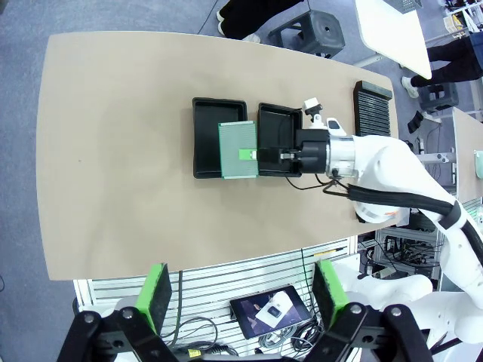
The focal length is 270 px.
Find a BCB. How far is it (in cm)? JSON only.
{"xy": [238, 149], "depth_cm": 55.9}
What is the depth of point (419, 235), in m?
1.64
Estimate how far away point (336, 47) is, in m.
1.43
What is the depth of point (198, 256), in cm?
65.1
